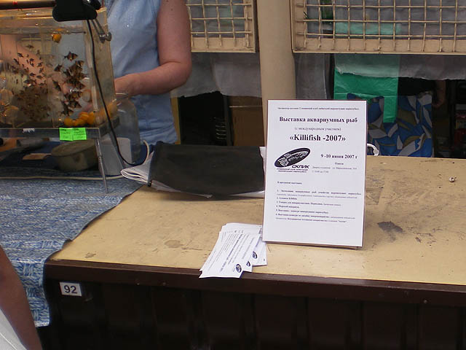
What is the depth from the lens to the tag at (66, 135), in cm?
134.1
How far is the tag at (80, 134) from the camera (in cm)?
133.1
